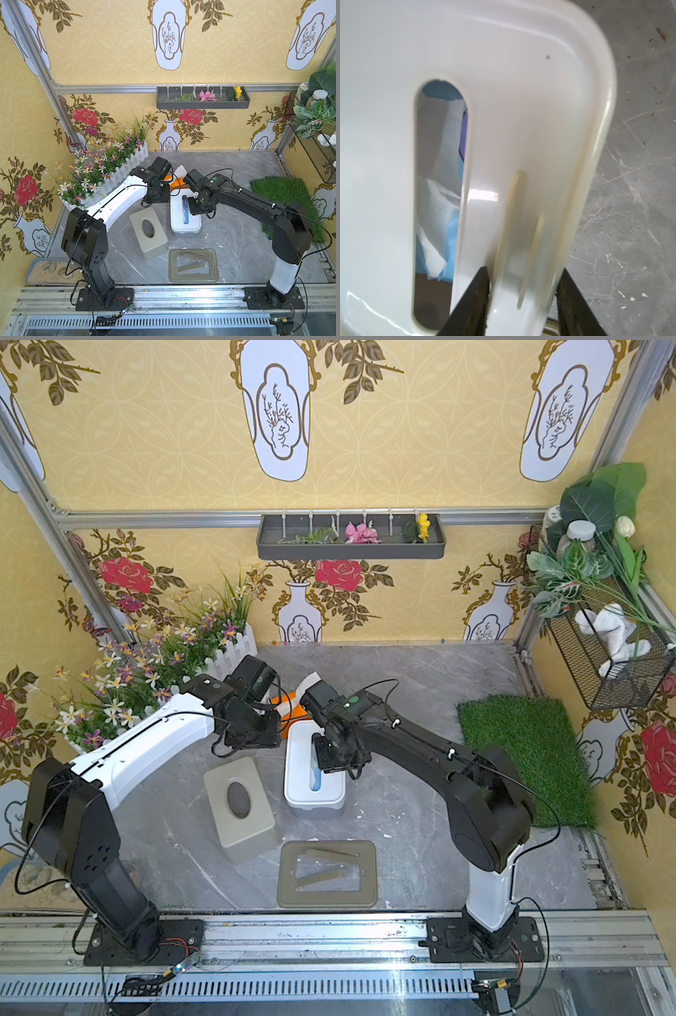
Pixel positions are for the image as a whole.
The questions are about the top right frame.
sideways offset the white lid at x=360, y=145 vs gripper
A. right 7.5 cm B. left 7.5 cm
B
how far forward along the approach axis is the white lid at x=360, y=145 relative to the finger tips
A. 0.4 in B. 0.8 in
B
